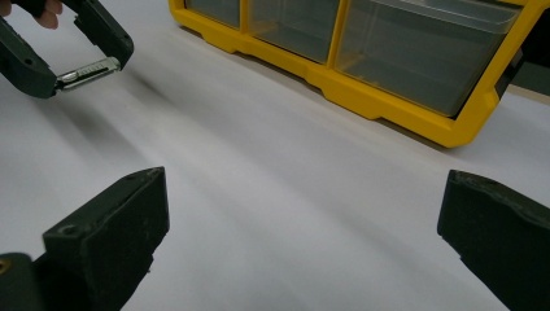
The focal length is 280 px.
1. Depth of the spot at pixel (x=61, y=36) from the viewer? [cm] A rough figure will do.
35
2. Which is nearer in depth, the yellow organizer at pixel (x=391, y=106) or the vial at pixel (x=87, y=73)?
vial
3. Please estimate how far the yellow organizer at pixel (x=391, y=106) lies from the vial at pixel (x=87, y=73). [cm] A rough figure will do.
22
